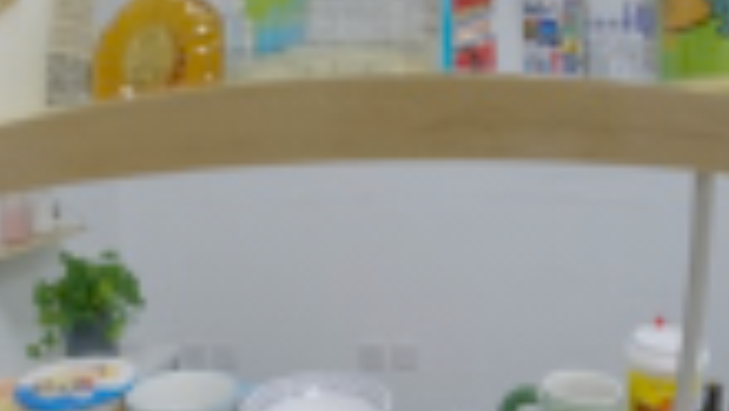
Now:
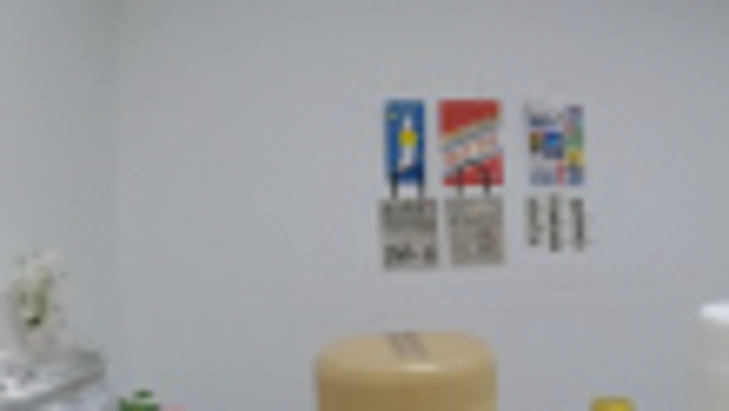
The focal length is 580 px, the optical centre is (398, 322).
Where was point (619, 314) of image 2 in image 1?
[616, 211]
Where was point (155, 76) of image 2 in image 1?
out of view
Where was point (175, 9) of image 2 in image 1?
out of view
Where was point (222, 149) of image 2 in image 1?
hidden
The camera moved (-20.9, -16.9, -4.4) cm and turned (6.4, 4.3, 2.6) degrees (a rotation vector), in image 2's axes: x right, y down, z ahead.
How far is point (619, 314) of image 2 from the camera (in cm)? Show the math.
Match in image 1: (616, 211)
Lens distortion: too large to triangulate
Depth by eye ~ 199.4 cm
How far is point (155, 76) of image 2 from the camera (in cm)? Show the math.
Match in image 1: out of view, so can't triangulate
Depth by eye ~ 178.5 cm
